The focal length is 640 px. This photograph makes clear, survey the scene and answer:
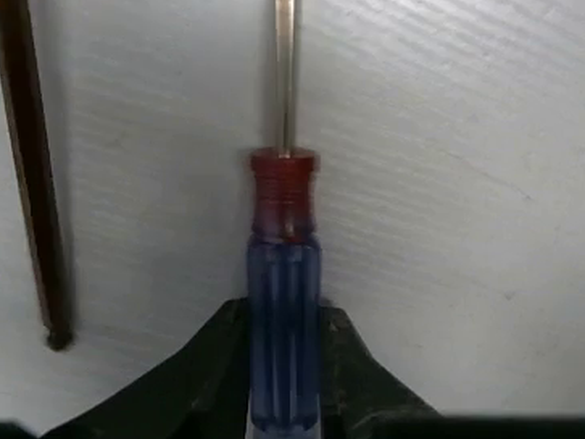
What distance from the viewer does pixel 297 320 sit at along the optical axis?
14.0 centimetres

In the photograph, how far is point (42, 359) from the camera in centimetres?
15.0

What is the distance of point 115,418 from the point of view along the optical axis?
80 mm

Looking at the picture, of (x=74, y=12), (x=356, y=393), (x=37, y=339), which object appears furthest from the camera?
(x=37, y=339)

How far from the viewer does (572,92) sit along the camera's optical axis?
0.458ft

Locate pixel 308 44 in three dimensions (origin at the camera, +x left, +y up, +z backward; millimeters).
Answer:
(-3, 36, -134)

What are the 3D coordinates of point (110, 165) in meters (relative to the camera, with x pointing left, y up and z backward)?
(0.039, 0.012, -0.138)

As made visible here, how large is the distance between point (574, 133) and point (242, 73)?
0.076 metres

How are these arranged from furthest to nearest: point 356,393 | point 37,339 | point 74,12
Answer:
point 37,339 > point 74,12 > point 356,393

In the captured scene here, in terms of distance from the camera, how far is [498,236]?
5.84 inches

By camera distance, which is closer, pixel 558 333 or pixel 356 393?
pixel 356 393

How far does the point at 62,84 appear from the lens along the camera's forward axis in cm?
13.3

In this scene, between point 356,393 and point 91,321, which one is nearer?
point 356,393

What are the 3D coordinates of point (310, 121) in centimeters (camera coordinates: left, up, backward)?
(-0.4, 2.1, -13.8)

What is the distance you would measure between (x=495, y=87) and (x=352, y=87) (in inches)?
1.25

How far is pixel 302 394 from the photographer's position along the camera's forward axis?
144 millimetres

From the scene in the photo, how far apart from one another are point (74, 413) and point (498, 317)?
0.108 m

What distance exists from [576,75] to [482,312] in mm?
59

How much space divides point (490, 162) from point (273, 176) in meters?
0.050

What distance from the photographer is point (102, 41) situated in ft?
0.429

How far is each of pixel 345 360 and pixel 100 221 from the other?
0.064 meters

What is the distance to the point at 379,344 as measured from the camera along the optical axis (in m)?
0.112

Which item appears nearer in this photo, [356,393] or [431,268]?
[356,393]
